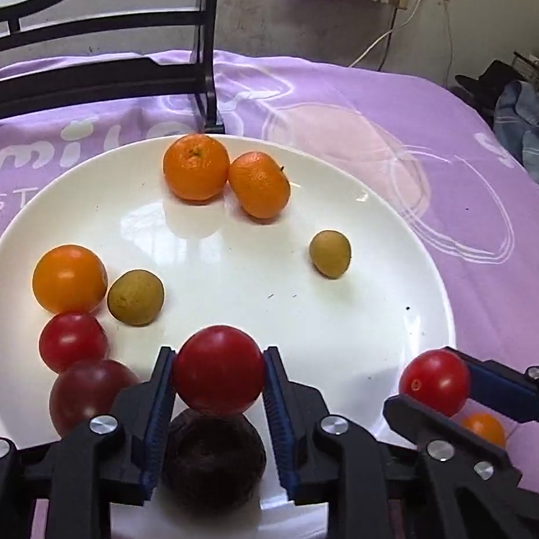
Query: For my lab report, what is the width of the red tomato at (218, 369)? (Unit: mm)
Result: Looks like 28mm.
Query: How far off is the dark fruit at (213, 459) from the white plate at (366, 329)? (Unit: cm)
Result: About 11.6cm.
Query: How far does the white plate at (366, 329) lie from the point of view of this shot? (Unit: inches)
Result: Approximately 7.4in.
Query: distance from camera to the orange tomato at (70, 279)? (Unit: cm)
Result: Maybe 15.9cm.
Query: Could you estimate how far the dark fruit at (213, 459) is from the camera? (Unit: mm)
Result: Its depth is about 121mm.
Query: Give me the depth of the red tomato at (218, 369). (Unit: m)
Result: I'd say 0.106m.
